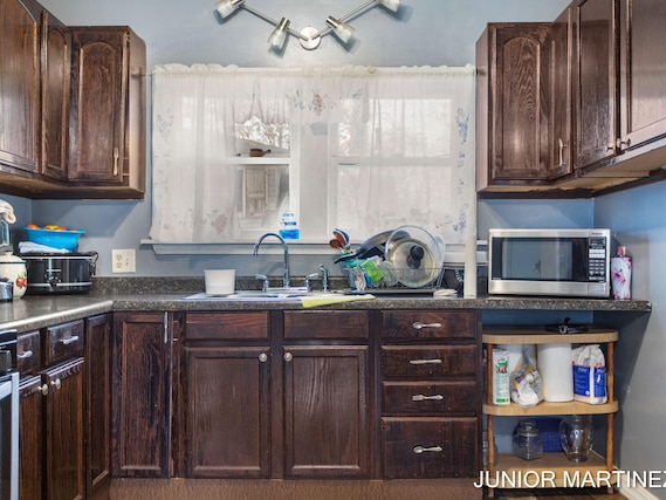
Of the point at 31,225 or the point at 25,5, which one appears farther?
the point at 31,225

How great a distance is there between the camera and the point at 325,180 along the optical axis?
2.79 m

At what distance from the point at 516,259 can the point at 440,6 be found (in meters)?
1.32

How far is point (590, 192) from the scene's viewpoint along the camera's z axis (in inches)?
111

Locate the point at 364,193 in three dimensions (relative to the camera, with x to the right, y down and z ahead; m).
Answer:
(0.15, -0.27, 2.77)

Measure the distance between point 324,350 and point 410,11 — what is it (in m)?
1.74

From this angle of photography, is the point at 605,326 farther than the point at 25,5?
Yes

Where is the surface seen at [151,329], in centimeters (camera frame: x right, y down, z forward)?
(-71, 31, 222)

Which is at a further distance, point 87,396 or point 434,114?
point 434,114

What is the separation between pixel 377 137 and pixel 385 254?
1.99ft

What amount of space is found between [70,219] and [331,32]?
1.58 metres

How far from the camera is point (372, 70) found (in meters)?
2.76

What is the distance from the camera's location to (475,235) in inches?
102

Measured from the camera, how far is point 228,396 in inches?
87.0

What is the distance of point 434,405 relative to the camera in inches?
87.4

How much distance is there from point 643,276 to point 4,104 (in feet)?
8.20

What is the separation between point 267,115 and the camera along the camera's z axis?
278 centimetres

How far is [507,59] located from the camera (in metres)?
2.56

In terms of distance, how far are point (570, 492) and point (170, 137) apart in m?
2.40

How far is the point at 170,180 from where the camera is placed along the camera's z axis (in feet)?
9.04

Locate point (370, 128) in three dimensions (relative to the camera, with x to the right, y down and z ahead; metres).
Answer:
(0.18, -0.59, 2.77)
